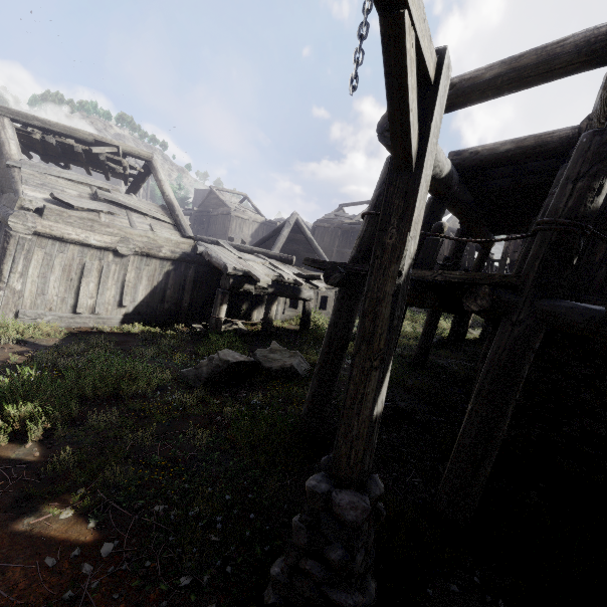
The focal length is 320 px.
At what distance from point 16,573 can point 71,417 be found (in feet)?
9.04

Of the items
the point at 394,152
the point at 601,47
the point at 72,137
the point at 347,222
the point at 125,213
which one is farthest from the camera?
the point at 347,222

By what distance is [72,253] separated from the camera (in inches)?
368

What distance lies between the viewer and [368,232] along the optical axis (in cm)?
490

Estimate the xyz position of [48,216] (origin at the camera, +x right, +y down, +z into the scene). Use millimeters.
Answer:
(-6896, -2350, 8796)

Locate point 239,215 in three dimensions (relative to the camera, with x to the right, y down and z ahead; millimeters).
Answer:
(-7415, -10252, 37832)

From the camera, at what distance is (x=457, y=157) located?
6.47 metres

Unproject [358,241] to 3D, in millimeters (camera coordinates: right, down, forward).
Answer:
(856, -956, 5008)

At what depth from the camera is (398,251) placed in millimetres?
2581

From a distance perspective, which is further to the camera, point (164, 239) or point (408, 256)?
point (164, 239)

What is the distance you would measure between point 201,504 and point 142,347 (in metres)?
6.22

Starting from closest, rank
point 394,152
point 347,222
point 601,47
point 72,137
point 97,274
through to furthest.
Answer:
point 394,152 < point 601,47 < point 97,274 < point 72,137 < point 347,222

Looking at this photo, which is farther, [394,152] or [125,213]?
[125,213]

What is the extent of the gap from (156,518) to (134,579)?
619mm

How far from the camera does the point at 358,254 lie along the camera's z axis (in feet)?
16.3

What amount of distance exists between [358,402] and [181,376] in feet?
19.1

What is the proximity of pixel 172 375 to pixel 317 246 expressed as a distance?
13787mm

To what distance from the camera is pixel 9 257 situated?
819 centimetres

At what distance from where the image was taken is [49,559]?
292 centimetres

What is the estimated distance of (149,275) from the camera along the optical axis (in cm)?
1104

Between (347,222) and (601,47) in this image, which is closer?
(601,47)

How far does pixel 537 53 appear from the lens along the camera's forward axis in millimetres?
3863

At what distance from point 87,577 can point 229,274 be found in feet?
27.8
